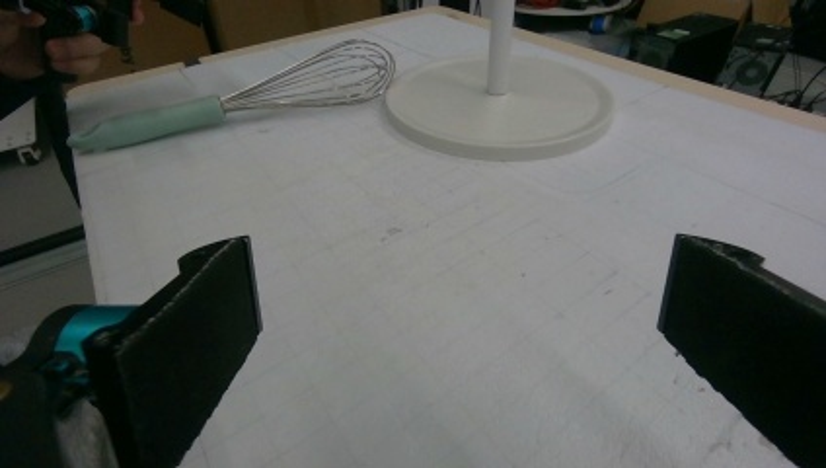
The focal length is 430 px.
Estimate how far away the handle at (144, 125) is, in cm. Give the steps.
Real span ≈ 12.7 cm
Endpoints: (68, 144), (220, 107)
Span in the image = √((220 - 68)² + (144 - 107)²) = 156 px
Depth = focal length · real span / span in the image = 430 · 12.7 / 156 = 35.0 cm
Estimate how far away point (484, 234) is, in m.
0.260
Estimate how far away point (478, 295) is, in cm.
22.4
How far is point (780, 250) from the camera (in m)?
0.240
